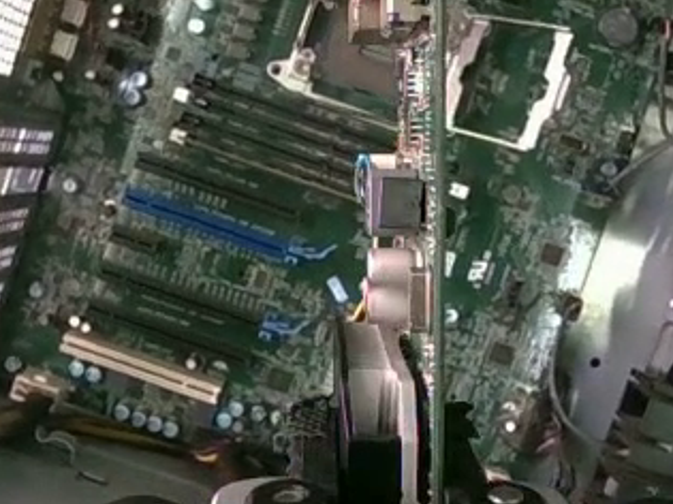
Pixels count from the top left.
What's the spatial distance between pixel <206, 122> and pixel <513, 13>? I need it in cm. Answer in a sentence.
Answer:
The distance is about 17.0 cm.
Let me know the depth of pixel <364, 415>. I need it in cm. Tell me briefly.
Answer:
Looks like 13.4 cm.
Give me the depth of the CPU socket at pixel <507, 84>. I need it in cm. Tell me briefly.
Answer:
Close to 43.6 cm.
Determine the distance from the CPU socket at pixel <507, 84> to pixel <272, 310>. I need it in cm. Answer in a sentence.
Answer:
It comes to 17.1 cm.
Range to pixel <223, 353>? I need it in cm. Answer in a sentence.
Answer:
It's roughly 44.5 cm from the lens.
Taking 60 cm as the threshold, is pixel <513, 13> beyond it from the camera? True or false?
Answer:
False
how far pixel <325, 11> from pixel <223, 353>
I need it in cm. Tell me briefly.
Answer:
About 18.6 cm, straight-line.
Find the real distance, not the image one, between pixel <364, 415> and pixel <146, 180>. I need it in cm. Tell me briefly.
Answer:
Best guess: 32.9 cm.
